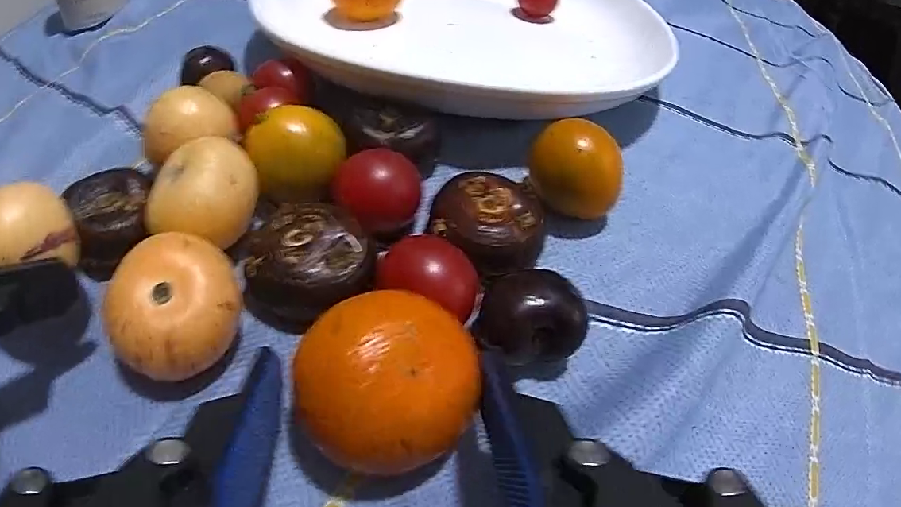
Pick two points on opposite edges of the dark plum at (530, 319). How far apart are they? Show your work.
Real span ≈ 2.6 cm
Edges: (525, 269), (535, 360)
Apparent span = √((535 − 525)² + (360 − 269)²) = 92 px
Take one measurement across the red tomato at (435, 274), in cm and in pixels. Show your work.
Real span ≈ 3.1 cm
Edges: (383, 253), (481, 293)
Apparent span = √((481 − 383)² + (293 − 253)²) = 106 px
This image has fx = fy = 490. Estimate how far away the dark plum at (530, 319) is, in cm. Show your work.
Depth = focal length × real span / apparent span = 490 × 2.6 / 92 = 13.8 cm
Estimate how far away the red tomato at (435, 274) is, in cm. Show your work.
Depth = focal length × real span / apparent span = 490 × 3.1 / 106 = 14.3 cm
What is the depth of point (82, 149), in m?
0.217
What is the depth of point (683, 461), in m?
0.115
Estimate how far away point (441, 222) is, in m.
0.160
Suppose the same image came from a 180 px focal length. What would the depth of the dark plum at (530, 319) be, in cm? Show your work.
Depth = focal length × real span / apparent span = 180 × 2.6 / 92 = 5.1 cm
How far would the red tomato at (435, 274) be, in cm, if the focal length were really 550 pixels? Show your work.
Depth = focal length × real span / apparent span = 550 × 3.1 / 106 = 16.1 cm
